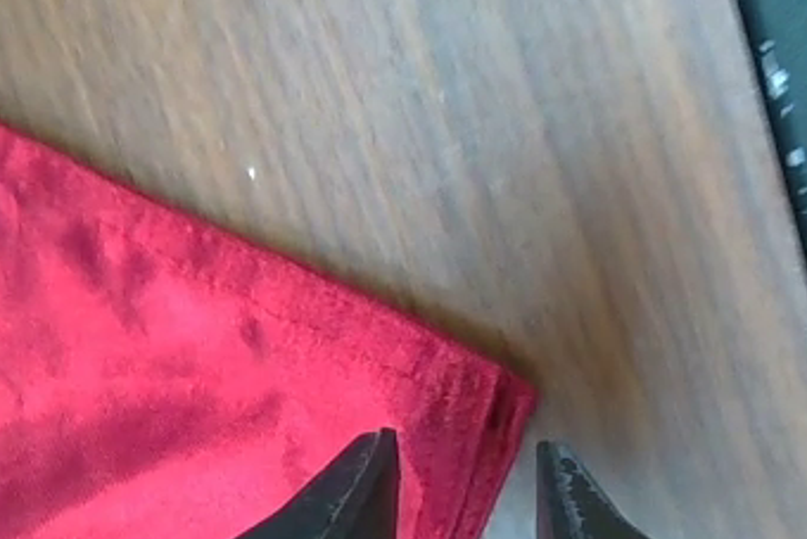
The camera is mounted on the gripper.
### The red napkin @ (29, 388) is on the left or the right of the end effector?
Left.

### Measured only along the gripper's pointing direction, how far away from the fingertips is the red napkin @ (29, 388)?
Approx. 3.1 cm.

